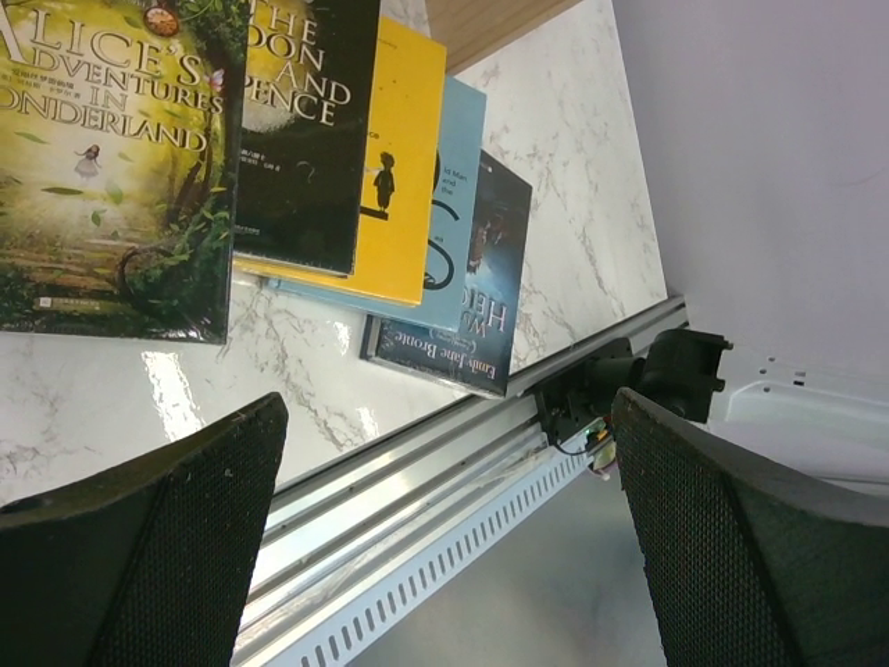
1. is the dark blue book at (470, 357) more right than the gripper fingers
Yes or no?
yes
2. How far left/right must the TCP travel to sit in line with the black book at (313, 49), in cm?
Best guess: 8.9cm to the left.
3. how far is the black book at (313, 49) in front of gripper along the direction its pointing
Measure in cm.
Roughly 29.1cm ahead of the tips.
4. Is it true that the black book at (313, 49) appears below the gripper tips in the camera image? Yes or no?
No.
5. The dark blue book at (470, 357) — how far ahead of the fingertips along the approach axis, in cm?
About 20.3cm along the axis.
